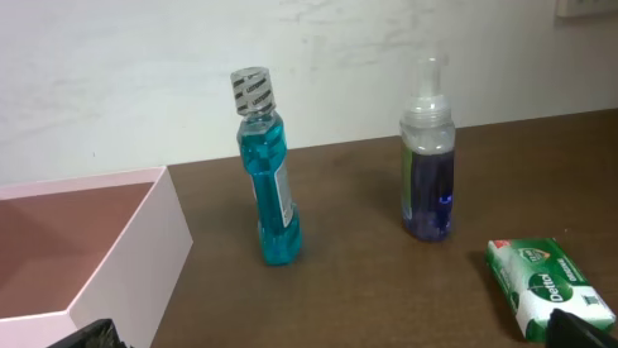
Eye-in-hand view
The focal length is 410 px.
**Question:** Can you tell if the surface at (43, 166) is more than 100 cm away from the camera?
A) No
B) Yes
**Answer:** A) No

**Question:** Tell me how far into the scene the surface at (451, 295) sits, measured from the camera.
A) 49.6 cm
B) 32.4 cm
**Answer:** B) 32.4 cm

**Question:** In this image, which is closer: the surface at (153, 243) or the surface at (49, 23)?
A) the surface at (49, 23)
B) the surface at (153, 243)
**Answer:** B) the surface at (153, 243)

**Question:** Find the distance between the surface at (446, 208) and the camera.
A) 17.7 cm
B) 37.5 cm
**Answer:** B) 37.5 cm

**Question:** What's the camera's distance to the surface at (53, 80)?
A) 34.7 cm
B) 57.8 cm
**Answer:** B) 57.8 cm

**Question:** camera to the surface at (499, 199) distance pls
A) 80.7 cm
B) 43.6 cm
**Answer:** B) 43.6 cm

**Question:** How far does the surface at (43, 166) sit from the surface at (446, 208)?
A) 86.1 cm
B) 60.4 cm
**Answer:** B) 60.4 cm

